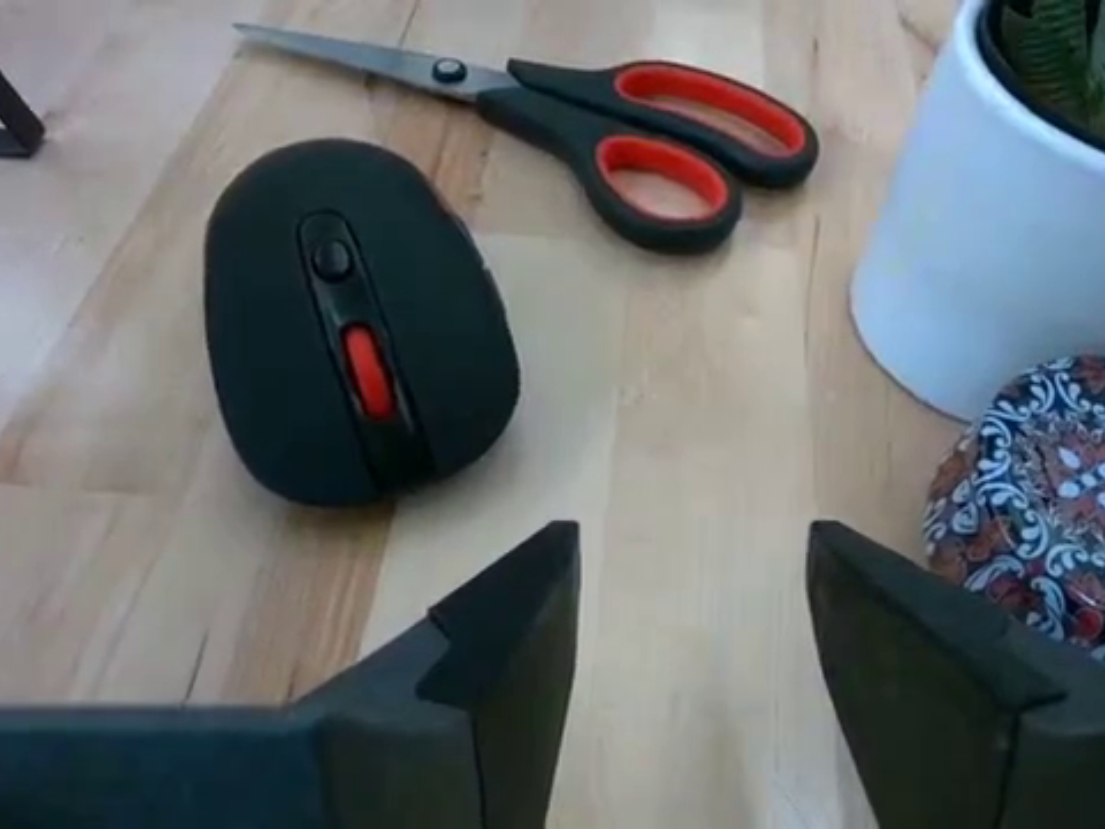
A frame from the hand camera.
Question: closer to camera: the scissors or the white plant pot?
Answer: white plant pot

Question: Tell me if the black mouse would slide into a 0.03 m opening without touching the sides.
Answer: no

Question: How far is the black mouse from me, looking through this camera, in meters? Just the number.
Answer: 0.15

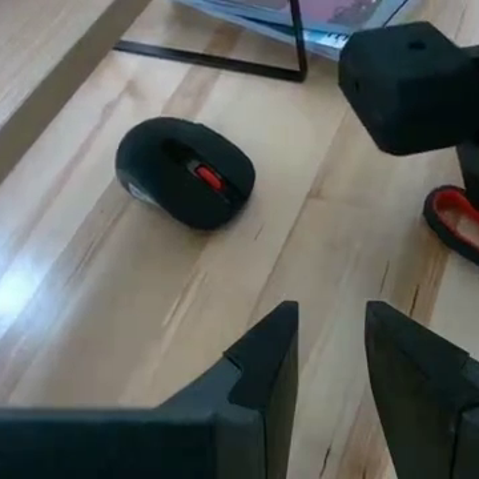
Question: Tell me if the black computer mouse would slide into a 0.1 m opening without touching the sides.
Answer: yes

Question: How far is the black computer mouse from me, looking through this camera, in meters? Just the number.
Answer: 0.26

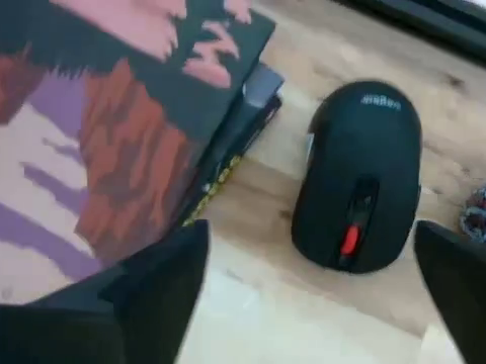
Question: How far is the book near x=107, y=77 from me, looking through this camera, in meters? Just the number.
Answer: 0.16

